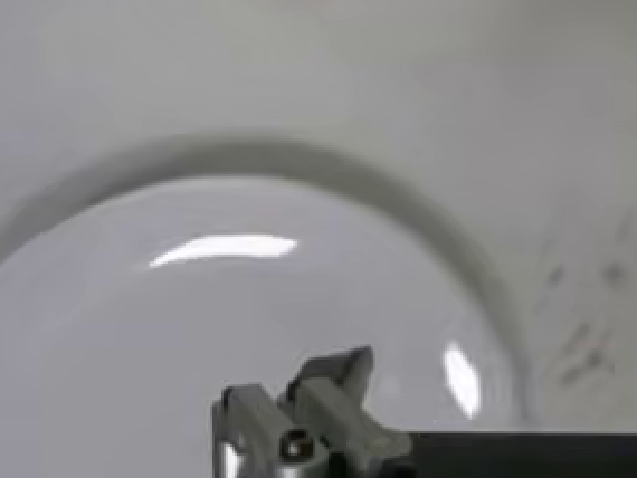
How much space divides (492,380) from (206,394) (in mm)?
157

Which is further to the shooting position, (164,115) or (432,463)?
(164,115)

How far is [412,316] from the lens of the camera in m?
0.42

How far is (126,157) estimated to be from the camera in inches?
16.07

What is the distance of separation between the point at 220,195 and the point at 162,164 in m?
0.04

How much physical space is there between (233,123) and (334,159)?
5.7 cm

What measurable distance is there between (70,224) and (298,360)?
0.13 meters

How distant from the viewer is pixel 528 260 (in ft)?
1.40

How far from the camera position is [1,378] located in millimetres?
400

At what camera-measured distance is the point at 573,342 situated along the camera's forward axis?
43.1 centimetres

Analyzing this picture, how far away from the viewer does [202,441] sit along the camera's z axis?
414 millimetres

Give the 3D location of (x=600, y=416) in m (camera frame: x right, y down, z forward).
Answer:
(0.173, 0.111, 0.436)

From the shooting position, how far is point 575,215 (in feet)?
1.41

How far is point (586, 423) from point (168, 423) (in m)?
0.24

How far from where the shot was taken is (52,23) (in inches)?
15.88

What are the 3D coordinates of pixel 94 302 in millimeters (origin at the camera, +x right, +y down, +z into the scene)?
(-109, 31, 403)

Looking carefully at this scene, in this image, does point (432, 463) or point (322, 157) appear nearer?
point (432, 463)

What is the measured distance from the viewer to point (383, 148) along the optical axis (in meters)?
0.42

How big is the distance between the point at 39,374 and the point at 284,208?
143 mm

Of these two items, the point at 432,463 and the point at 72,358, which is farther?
the point at 72,358

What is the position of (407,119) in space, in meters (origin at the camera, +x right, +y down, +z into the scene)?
(0.052, -0.069, 0.418)
